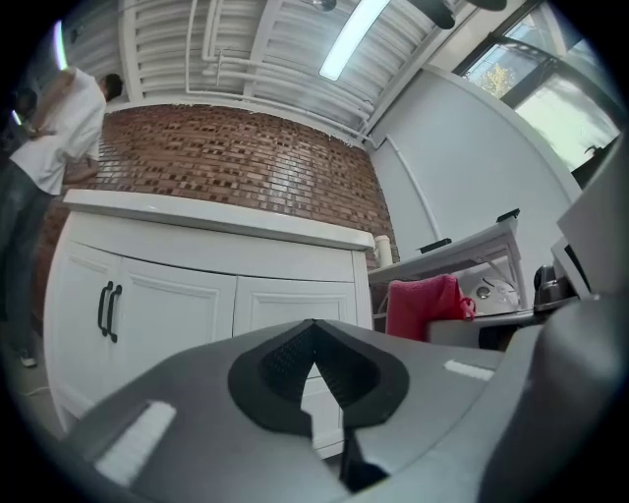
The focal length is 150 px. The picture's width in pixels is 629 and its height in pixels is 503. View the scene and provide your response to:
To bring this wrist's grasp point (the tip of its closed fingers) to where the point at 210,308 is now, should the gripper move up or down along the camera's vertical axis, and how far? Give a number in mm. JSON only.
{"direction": "down", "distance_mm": 64}

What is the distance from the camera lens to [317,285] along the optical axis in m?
0.35

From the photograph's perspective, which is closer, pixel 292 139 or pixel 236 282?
pixel 236 282

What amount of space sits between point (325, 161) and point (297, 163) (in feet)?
1.10

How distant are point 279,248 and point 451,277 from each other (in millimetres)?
319

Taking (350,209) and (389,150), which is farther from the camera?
(389,150)

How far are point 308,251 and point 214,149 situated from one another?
118.5 cm

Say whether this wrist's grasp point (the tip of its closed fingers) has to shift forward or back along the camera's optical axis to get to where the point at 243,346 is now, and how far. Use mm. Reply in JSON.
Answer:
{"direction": "back", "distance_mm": 46}

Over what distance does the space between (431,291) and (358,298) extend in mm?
287

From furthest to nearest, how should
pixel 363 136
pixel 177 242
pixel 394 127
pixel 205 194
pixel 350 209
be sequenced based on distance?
pixel 363 136 > pixel 394 127 > pixel 350 209 > pixel 205 194 > pixel 177 242

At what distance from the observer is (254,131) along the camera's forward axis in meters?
1.11

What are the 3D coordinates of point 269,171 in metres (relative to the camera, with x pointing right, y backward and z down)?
(-0.341, -1.022, -0.588)

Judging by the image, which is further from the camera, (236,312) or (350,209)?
(350,209)

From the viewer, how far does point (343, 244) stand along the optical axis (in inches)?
15.46

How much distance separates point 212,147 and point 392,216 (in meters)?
1.74

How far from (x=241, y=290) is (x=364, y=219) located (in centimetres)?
119.4

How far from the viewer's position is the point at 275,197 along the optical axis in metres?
0.96

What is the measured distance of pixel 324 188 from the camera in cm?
119.7

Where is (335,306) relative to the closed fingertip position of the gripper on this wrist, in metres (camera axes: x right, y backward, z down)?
(0.043, -0.241, 0.088)

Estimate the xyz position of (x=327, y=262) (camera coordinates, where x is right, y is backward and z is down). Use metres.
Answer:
(0.033, -0.383, 0.036)

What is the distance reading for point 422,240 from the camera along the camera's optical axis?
1106 mm

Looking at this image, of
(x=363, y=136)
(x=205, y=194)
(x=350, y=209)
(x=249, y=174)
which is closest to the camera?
(x=205, y=194)

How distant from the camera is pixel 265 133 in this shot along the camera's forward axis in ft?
3.80

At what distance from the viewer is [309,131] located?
145.3 centimetres

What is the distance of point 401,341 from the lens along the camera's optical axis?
0.07 metres

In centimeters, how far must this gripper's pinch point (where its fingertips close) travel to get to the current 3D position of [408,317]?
8.3

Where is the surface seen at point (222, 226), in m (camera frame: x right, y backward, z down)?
(-0.197, -0.285, -0.048)
